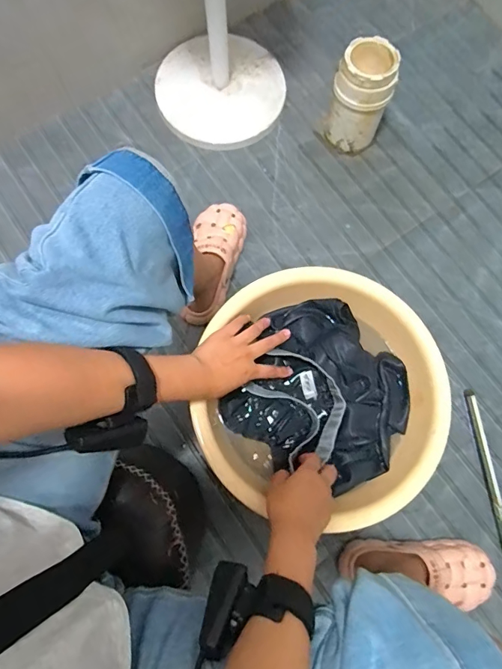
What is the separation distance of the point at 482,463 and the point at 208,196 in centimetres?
72.6

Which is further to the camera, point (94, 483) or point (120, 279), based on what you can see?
point (94, 483)

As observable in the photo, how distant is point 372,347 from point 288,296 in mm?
150

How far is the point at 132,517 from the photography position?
47.9 centimetres

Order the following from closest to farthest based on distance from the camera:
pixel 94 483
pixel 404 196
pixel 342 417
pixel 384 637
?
1. pixel 384 637
2. pixel 94 483
3. pixel 342 417
4. pixel 404 196

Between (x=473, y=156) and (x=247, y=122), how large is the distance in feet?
1.632

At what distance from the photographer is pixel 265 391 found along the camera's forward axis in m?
0.558

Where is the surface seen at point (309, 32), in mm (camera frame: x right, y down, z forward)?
(139, -721, 1001)

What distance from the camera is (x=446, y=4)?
100.9 cm

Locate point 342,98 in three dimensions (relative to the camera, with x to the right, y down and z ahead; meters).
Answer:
(0.175, -0.451, 0.801)

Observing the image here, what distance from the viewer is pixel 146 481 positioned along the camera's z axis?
0.495m

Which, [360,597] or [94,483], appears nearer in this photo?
[360,597]

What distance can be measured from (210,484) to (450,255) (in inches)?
25.57

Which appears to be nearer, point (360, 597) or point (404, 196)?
point (360, 597)

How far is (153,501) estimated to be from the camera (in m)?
0.489

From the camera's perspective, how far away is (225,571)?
38.5 cm

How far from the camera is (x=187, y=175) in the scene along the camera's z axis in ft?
2.893

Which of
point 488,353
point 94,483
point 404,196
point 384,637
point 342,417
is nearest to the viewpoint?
point 384,637

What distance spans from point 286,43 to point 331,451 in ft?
3.180

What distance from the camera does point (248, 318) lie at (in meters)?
0.530

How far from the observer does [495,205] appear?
0.880 metres

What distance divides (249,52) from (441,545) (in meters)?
1.042

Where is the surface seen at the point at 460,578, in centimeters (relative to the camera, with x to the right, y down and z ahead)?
(32.3, 37.7, 64.7)
